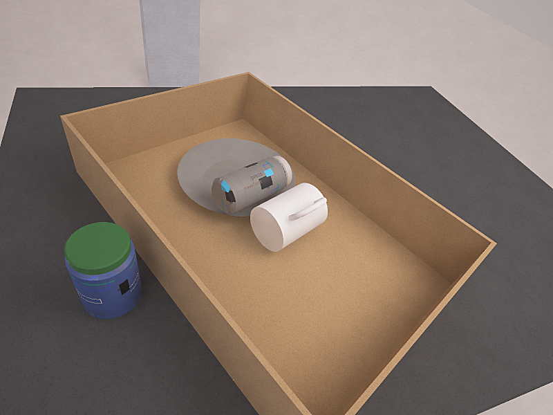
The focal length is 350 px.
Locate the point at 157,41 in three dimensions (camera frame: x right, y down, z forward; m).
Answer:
(-0.627, -0.874, 1.860)

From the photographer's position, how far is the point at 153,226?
0.453 meters

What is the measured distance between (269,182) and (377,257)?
23.5 cm

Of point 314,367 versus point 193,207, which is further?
point 193,207

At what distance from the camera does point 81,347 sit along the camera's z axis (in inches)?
17.75

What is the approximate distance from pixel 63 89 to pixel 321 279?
750 mm

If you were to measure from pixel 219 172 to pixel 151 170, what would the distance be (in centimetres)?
13.3

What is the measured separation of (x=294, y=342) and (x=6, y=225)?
1.576 ft

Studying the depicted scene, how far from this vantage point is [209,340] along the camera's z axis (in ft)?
1.518

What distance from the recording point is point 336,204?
71.7 centimetres

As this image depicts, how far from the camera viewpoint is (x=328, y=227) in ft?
2.189

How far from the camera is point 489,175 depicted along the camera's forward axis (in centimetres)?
89.4

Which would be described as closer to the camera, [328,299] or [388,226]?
[328,299]

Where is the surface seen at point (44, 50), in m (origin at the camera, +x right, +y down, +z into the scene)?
(-1.414, -0.954, 2.157)

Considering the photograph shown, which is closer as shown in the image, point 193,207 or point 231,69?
point 193,207

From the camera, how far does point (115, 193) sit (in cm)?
51.6

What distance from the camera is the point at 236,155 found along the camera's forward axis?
0.760 m
